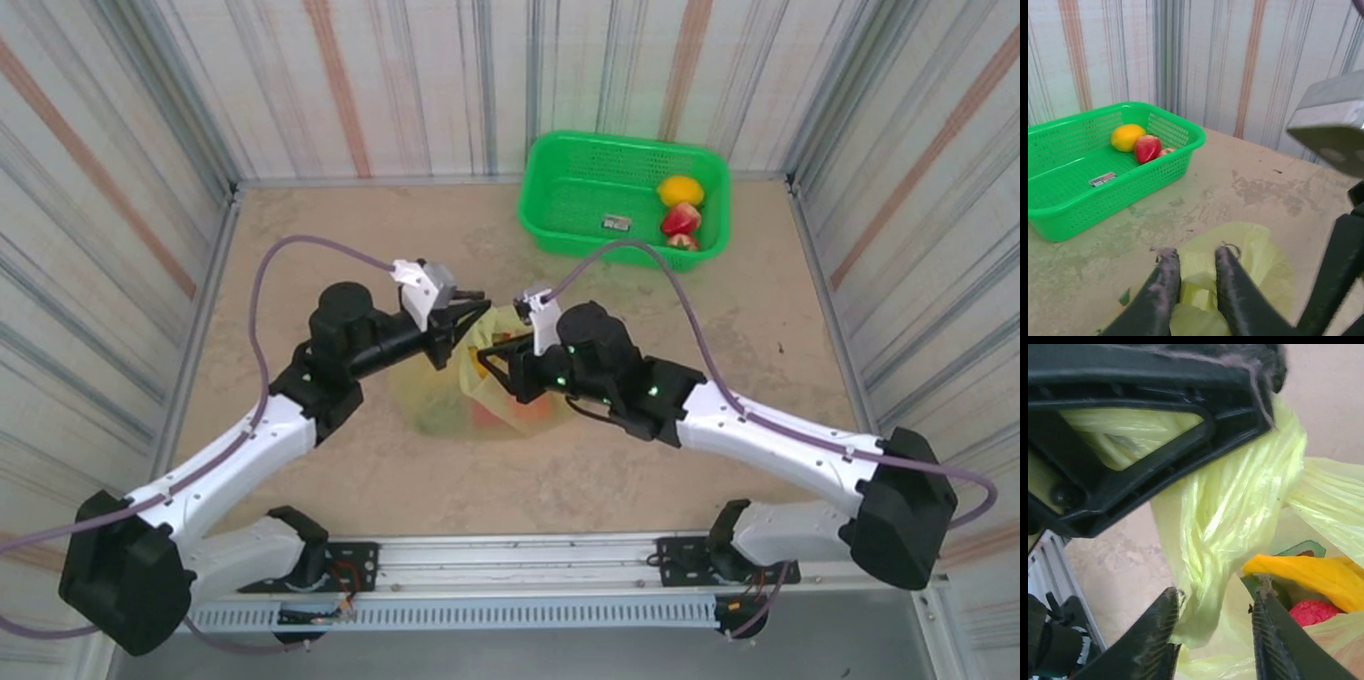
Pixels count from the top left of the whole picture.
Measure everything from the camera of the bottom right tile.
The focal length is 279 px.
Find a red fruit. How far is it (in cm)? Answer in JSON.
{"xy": [1312, 612], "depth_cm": 24.2}
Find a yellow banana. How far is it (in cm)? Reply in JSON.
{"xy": [1308, 578], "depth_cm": 24.3}
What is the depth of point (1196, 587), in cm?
10.5
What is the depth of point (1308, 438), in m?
0.416
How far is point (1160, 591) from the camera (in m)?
0.396
